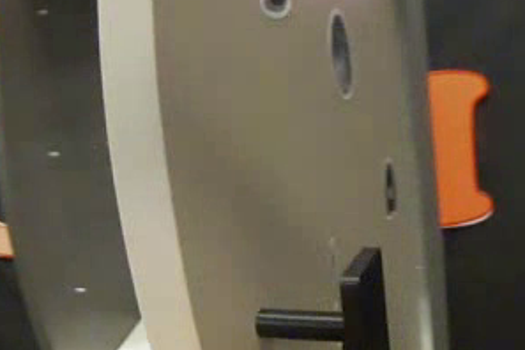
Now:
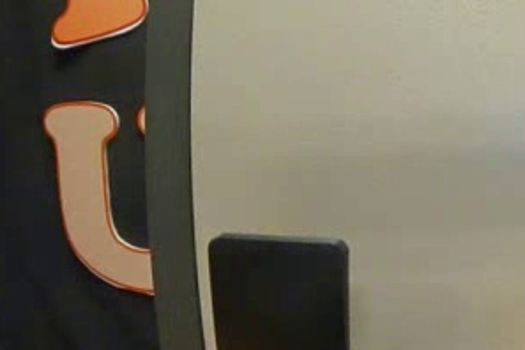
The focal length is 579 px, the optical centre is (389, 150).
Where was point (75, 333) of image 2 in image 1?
out of view
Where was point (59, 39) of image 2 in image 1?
out of view
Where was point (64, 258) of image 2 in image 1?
out of view
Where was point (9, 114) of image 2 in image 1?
out of view
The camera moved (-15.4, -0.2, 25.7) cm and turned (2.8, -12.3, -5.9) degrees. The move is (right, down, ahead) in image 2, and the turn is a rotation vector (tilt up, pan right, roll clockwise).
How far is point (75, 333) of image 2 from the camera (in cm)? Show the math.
In image 1: out of view, so can't triangulate
Depth by eye ≈ 72.6 cm
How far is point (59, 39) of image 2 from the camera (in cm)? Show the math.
In image 1: out of view, so can't triangulate
Depth by eye ≈ 73.7 cm
